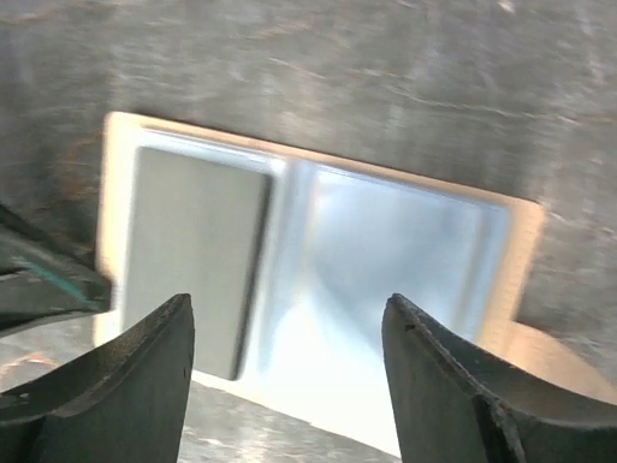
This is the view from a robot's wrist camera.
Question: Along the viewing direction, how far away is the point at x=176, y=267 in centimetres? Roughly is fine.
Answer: 20 centimetres from the camera.

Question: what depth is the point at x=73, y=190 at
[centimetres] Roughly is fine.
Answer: I'd say 22 centimetres.

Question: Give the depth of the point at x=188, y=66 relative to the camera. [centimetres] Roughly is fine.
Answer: About 20 centimetres from the camera.

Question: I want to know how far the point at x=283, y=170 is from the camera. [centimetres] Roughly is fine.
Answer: The point at x=283, y=170 sits about 19 centimetres away.

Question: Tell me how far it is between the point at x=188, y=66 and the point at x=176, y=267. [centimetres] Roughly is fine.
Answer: roughly 8 centimetres

